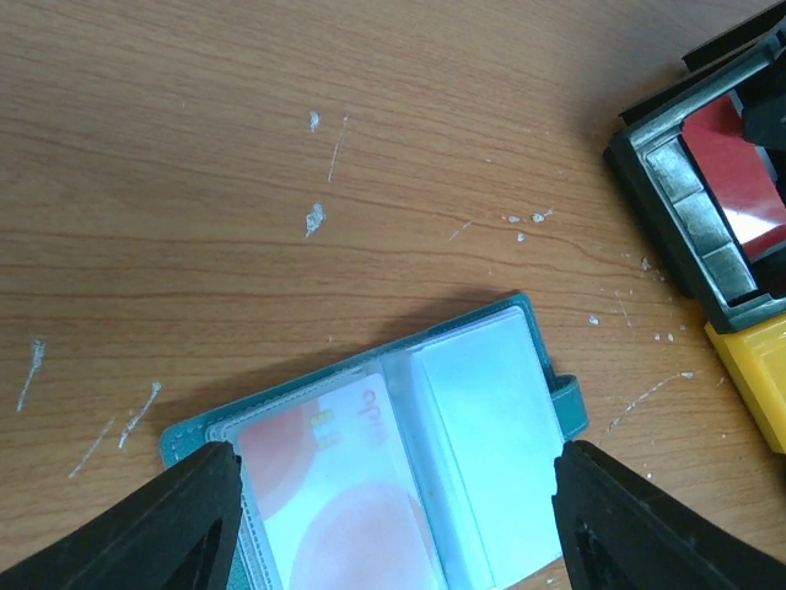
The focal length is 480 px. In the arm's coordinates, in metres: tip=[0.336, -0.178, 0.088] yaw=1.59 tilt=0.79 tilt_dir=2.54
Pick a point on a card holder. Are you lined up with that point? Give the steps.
Card holder: pixel (399, 464)
Where the gripper would land if lowered vertically: (294, 442)
Gap right in the image ≈ 0.038 m
Gap up in the image ≈ -0.010 m
Image right, in the arm's axes = (cos(yaw), sin(yaw)) = (cos(1.59), sin(1.59)) = (-0.019, 1.000)
Image up, in the arm's axes = (-sin(yaw), cos(yaw)) = (-1.000, -0.019)
Move = gap right × image right + gap up × image up = 0.038 × (-0.019, 1.000) + (-0.010) × (-1.000, -0.019) = (0.009, 0.038) m
Goal = tip + move = (0.336, -0.178) + (0.009, 0.038) = (0.345, -0.140) m
Distance to move = √(0.009² + 0.038²) = 0.039 m
Lined up (within 0.02 m)? 0.039 ≥ 0.02, so no
